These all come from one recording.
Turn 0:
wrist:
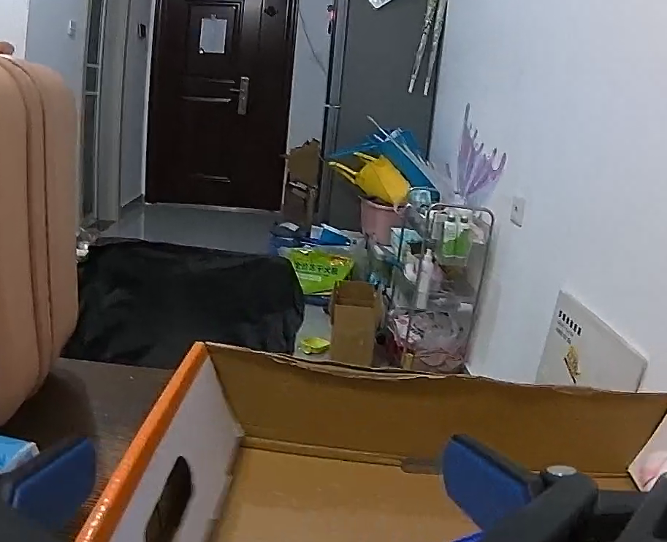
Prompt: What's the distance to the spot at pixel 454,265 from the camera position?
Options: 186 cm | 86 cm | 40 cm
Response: 186 cm

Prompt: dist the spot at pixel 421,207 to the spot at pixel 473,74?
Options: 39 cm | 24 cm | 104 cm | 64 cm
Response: 64 cm

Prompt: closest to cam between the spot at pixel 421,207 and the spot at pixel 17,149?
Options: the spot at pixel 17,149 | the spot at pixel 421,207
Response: the spot at pixel 17,149

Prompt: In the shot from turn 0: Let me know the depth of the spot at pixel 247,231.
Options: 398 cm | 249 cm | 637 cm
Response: 398 cm

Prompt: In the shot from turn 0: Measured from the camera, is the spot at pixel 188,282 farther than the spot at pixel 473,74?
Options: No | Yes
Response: No

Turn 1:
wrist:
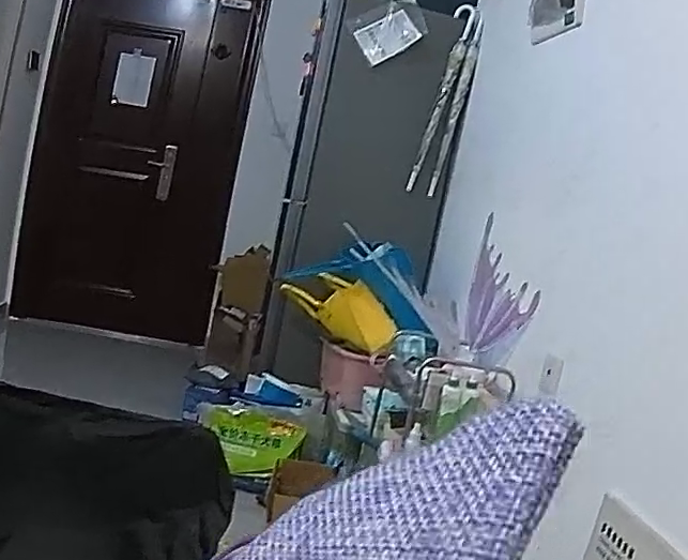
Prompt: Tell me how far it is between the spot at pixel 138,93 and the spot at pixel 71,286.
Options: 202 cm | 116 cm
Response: 116 cm

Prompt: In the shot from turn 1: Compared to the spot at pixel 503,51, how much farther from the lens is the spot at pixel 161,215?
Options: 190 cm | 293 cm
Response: 190 cm

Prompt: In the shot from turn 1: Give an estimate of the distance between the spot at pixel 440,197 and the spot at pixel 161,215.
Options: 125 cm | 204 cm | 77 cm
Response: 204 cm

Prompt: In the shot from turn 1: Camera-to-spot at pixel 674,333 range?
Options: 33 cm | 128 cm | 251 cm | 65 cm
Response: 128 cm

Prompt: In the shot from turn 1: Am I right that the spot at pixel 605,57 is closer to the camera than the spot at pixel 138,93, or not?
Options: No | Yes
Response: Yes

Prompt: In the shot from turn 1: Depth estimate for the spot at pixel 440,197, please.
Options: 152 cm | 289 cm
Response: 289 cm

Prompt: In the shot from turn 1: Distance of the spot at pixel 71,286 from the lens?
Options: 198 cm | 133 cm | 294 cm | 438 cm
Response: 438 cm

